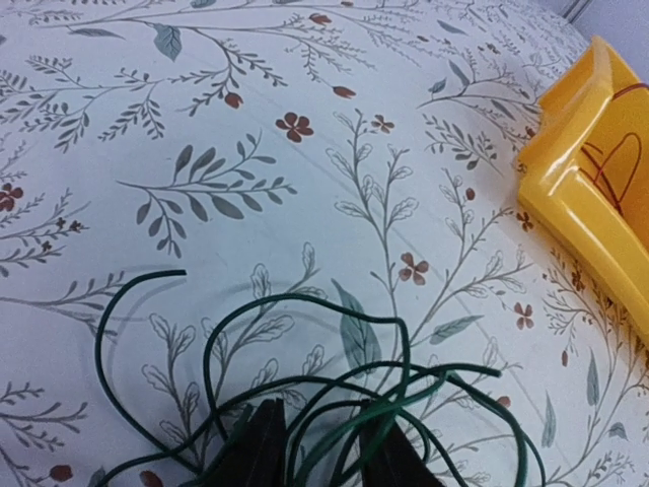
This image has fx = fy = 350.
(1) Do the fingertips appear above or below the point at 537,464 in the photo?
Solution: The fingertips appear above the point at 537,464 in the photo.
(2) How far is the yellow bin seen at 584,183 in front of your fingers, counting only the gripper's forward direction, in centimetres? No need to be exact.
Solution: About 6 centimetres along the axis.
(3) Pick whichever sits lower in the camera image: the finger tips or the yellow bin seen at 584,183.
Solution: The finger tips are lower in the camera image.
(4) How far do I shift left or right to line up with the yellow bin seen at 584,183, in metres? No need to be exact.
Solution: 0.12 metres right, roughly.
